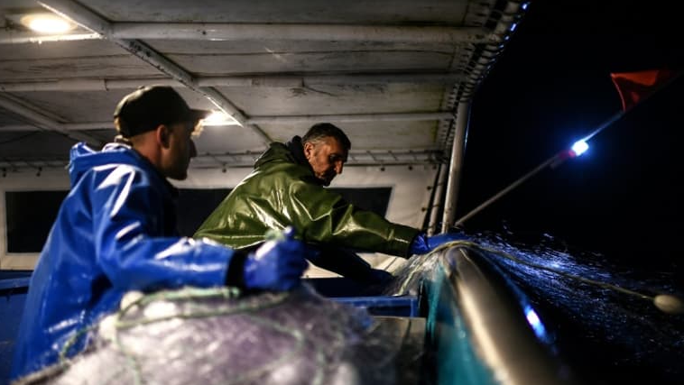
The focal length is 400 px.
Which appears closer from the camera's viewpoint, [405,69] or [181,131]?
[181,131]

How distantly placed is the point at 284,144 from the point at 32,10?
2030 mm

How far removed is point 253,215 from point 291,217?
1.19 feet

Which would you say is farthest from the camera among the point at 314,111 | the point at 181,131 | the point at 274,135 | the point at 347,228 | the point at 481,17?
the point at 274,135

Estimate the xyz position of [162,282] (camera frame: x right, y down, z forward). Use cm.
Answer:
(-52, 26, 115)

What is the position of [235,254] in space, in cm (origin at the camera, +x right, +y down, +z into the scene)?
(-31, 18, 117)

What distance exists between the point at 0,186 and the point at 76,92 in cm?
410

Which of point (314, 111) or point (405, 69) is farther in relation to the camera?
point (314, 111)

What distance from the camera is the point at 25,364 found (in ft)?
4.55

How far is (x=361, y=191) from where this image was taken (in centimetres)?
670

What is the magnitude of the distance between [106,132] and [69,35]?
3.09 meters

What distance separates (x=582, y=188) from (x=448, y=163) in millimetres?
36626

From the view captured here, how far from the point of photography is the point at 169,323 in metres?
1.08

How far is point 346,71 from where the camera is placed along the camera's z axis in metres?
3.94

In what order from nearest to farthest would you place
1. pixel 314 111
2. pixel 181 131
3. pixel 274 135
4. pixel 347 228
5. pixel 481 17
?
pixel 181 131
pixel 347 228
pixel 481 17
pixel 314 111
pixel 274 135

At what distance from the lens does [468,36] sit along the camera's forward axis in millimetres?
3047

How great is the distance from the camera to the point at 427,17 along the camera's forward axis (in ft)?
9.79

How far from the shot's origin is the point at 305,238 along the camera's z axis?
8.45 ft

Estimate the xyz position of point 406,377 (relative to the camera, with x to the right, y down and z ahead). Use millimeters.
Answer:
(203, 584, 1264)

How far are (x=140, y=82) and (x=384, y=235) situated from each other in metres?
3.21

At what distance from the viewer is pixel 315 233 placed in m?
2.49

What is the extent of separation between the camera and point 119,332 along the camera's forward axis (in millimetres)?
1107
